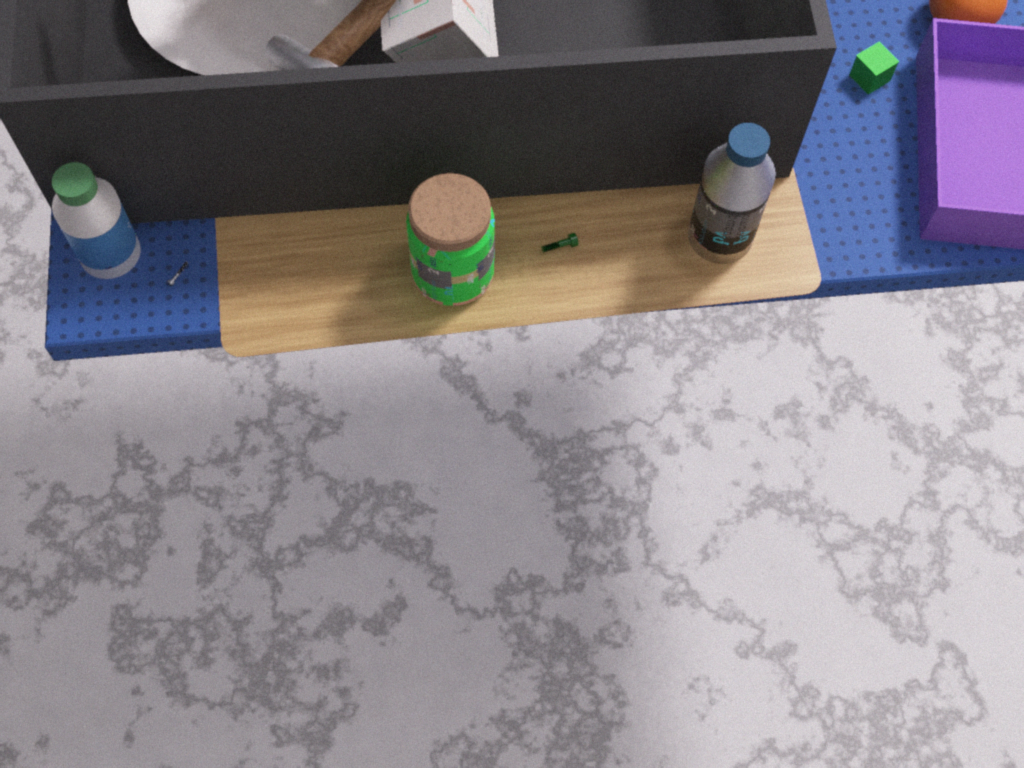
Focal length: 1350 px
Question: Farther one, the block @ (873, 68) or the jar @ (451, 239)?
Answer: The block is further.

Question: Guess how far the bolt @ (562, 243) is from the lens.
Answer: 108.9 cm.

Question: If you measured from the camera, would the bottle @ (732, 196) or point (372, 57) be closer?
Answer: The nearer one is the bottle @ (732, 196).

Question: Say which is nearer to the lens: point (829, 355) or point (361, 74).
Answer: Point (361, 74) is in front.

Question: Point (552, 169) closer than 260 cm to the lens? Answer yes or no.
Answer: yes

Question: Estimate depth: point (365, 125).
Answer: Estimated at 100.6 cm.

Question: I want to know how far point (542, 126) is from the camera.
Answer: I'd say 102.8 cm.

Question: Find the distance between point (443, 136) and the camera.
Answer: Its depth is about 102.9 cm.

